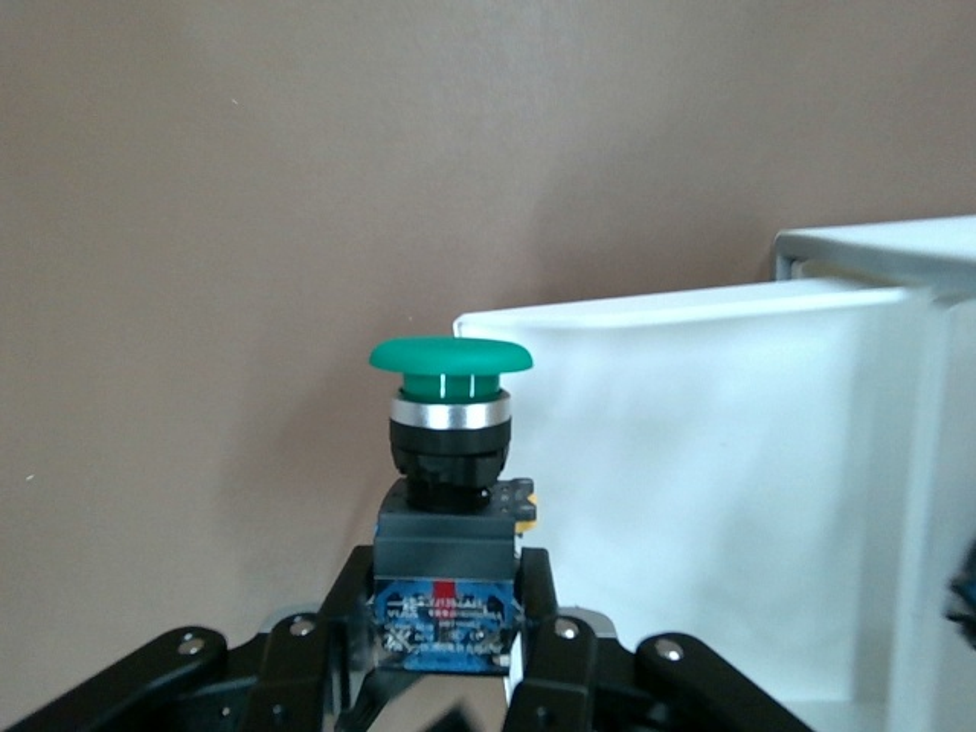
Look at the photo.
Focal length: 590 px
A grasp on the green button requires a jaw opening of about 1.6cm.
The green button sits 13.8cm from the camera.
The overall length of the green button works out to 3.5cm.
